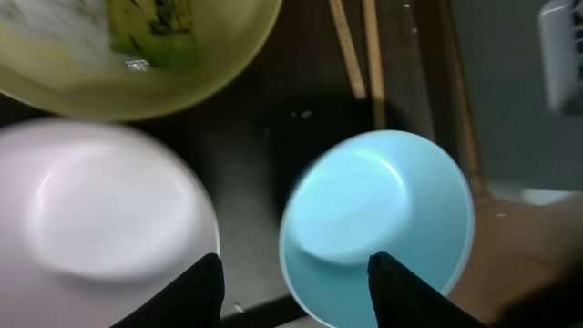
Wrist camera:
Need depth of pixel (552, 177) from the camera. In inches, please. It's roughly 7.4 in from the lens.
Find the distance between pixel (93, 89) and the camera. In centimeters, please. I'd estimate 16.1 cm.
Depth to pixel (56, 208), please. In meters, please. 0.155 m, roughly.
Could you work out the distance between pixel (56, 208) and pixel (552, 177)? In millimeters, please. The distance is about 295 mm.
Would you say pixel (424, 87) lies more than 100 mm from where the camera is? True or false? True.
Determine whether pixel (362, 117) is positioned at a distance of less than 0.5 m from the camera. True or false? True.
